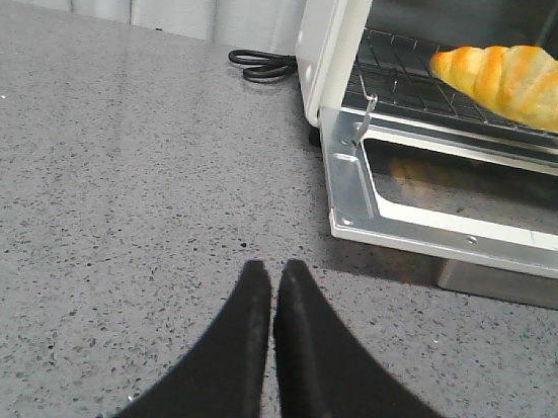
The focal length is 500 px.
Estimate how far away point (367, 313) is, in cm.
27.7
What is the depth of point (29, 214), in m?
0.291
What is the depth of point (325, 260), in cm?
30.9
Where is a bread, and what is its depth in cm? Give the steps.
Position in the image: (517, 81)
Edges: (510, 118), (534, 46)
Apparent span = sqrt((534 - 510)^2 + (118 - 46)^2) = 76 px
True span: about 5.8 cm
Distance = focal length * true span / apparent span = 500 * 5.8 / 76 = 38.2 cm
